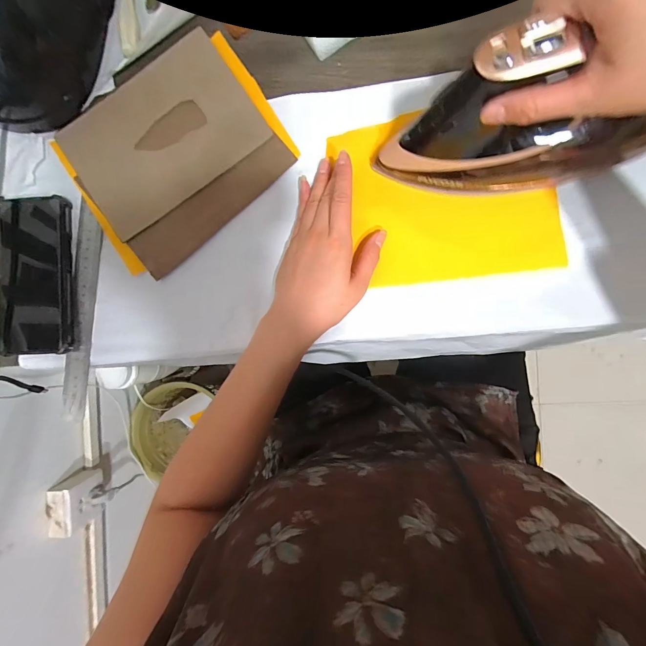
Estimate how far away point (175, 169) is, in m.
0.340
